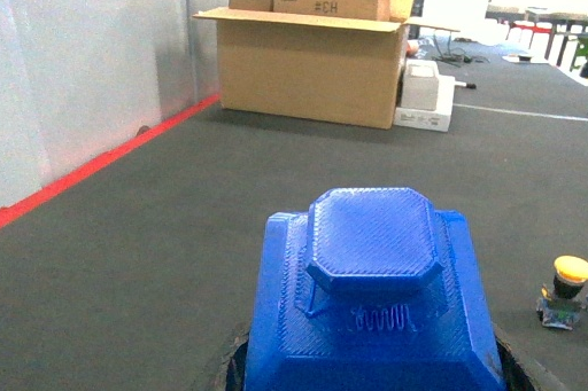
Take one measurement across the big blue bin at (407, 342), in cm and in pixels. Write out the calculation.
Actual size: about 4.1 cm
Edges: (249, 342), (494, 342)
Size in the image = 494 - 249 = 245 px
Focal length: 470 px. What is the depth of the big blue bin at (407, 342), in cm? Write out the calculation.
Depth = focal length * actual size / size in the image = 470 * 4.1 / 245 = 7.9 cm
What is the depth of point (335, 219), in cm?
7.9
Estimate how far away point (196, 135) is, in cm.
105.7
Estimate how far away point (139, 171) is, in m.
0.866
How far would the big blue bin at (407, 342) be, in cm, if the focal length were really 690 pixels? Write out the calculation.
Depth = focal length * actual size / size in the image = 690 * 4.1 / 245 = 11.5 cm
